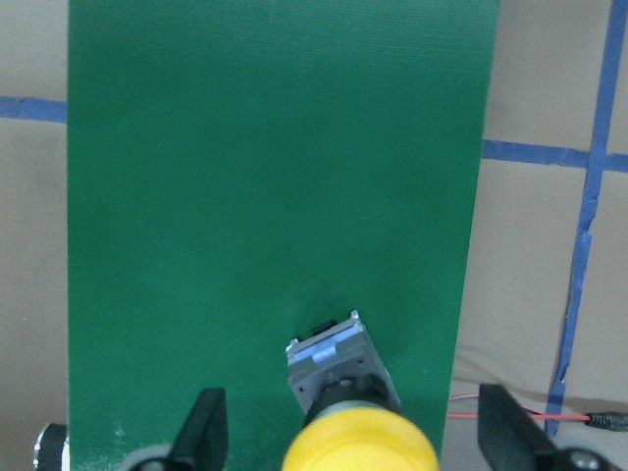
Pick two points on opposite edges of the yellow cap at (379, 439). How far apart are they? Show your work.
Real size ≈ 3.9 cm
Endpoints: (294, 439), (427, 439)
Apparent size = 427 - 294 = 133 px
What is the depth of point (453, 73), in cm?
16.4
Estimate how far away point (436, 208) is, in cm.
17.1
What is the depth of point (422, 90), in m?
0.165
